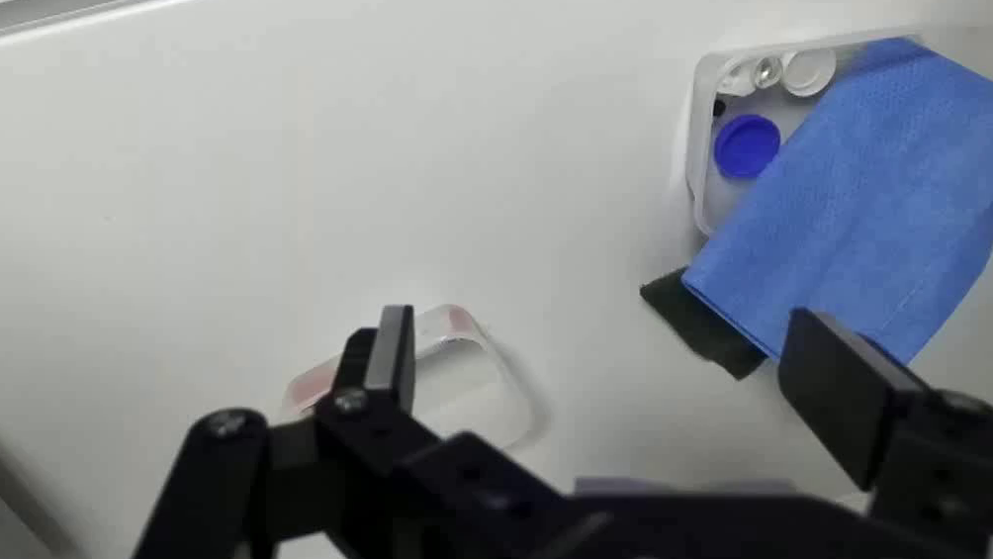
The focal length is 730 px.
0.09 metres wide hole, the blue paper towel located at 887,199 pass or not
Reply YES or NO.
NO
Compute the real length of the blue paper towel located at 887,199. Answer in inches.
About 7.6 inches, I think.
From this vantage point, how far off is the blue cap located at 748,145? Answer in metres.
Around 0.433 metres.
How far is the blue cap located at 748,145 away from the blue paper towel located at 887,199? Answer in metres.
About 0.080 metres apart.
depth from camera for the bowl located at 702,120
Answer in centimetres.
Approximately 42.0 centimetres.
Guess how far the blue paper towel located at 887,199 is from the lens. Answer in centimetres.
Depth: 40.6 centimetres.
